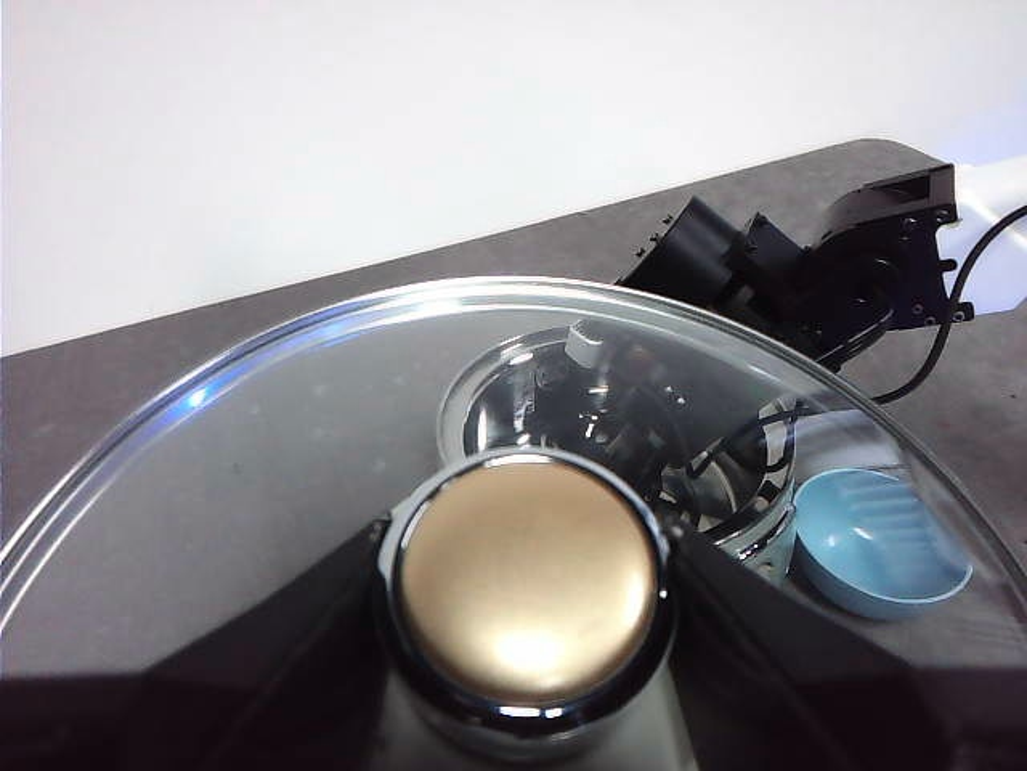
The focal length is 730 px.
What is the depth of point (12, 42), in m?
0.627
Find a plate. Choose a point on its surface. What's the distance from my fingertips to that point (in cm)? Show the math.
Where the fingertips would meet: pixel (525, 533), depth ≈ 13.3 cm
Plate: pixel (878, 542), depth ≈ 53.6 cm
Forward = object depth − fingertip depth = 53.6 − 13.3 = 40.3 cm
Right of the fingertips ≈ 25.8 cm
Down from the fingertips ≈ 8.7 cm
Total distance = √(forward² + right² + down²) = √(40.3² + 25.8² + 8.7²) = 48.6 cm
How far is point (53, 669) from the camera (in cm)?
17.3
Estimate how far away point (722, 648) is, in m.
0.101
